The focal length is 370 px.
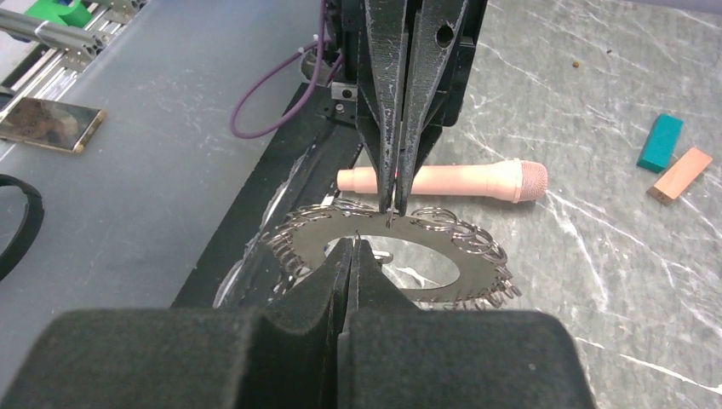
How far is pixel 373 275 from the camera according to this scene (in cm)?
10.3

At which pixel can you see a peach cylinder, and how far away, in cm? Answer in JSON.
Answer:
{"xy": [443, 181], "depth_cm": 41.6}

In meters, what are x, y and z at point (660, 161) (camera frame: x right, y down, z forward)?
(0.335, -0.047, 0.418)

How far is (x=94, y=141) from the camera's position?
53.8 centimetres

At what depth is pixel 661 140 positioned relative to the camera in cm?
42.9

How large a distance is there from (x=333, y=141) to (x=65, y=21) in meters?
0.579

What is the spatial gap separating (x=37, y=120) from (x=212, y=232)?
36.5 centimetres

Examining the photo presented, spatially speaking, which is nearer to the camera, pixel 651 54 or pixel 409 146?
pixel 409 146

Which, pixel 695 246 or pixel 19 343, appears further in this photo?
pixel 19 343

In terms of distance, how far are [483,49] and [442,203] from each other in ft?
0.839

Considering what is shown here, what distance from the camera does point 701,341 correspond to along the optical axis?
0.349 metres

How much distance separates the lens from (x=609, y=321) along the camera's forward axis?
364mm

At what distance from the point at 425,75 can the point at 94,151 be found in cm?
55.9

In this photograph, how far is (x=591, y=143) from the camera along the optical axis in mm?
451

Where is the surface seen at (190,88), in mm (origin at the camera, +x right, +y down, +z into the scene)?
(-271, -175, 562)

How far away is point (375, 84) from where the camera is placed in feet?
0.549

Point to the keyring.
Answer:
[426,229]

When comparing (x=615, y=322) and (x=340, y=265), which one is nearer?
(x=340, y=265)

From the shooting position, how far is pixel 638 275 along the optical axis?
380 millimetres
